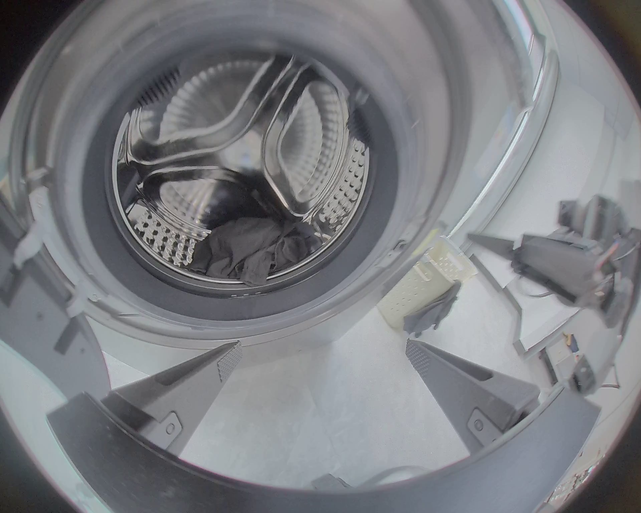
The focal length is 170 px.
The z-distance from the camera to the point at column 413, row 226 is 212 mm.
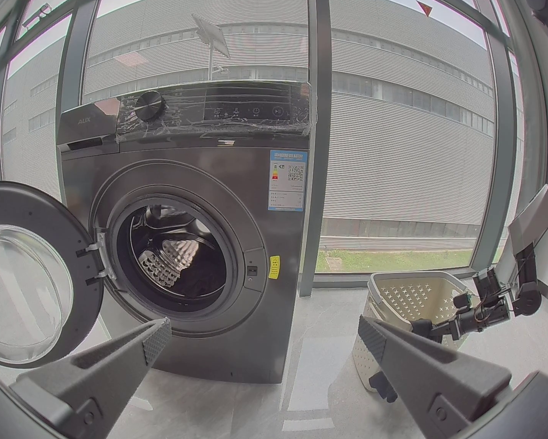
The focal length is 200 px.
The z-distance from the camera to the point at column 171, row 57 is 764 mm.
